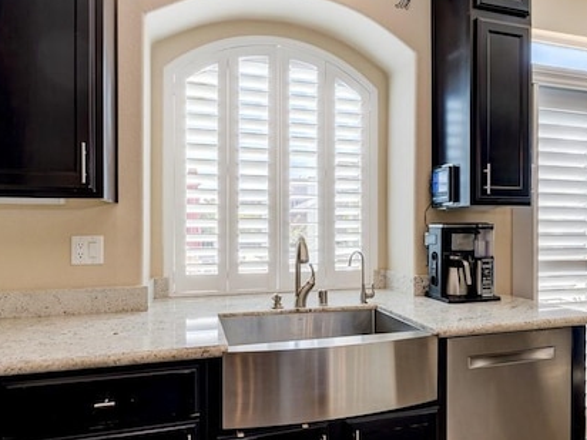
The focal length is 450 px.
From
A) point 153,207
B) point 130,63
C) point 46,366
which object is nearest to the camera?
point 46,366

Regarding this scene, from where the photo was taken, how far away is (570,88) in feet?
8.33

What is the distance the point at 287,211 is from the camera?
253 cm

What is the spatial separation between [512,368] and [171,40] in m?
2.29

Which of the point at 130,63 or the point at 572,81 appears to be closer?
the point at 130,63

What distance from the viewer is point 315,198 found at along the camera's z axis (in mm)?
2572

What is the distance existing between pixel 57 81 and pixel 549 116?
2.48 metres

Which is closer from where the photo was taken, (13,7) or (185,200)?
(13,7)

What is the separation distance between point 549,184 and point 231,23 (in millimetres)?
2015

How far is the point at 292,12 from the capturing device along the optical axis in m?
2.42

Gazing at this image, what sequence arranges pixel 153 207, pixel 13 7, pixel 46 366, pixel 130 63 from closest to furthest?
pixel 46 366
pixel 13 7
pixel 130 63
pixel 153 207

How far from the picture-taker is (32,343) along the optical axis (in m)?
1.50

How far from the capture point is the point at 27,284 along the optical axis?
192 centimetres

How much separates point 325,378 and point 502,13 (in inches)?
75.8

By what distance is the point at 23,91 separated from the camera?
1.62m

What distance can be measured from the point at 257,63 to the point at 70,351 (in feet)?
5.75

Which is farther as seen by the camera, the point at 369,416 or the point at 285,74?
the point at 285,74

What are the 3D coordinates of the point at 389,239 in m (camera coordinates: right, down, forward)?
(0.58, 0.12, 2.65)

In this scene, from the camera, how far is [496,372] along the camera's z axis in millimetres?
1794

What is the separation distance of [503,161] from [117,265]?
1.89m

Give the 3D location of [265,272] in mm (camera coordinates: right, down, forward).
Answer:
(-153, 297, 2505)

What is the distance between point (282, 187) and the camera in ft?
8.27

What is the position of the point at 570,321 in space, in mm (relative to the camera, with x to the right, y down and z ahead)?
(1188, 434, 1860)
